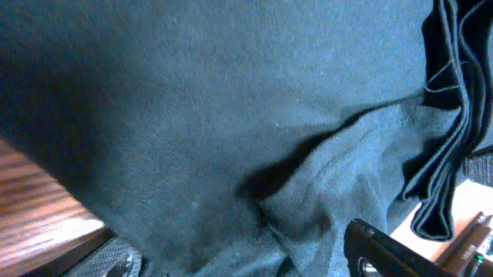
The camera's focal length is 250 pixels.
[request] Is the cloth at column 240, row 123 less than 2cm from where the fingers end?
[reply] nope
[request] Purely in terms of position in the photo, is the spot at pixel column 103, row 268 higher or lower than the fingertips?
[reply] lower
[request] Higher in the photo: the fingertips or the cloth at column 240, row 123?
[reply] the cloth at column 240, row 123
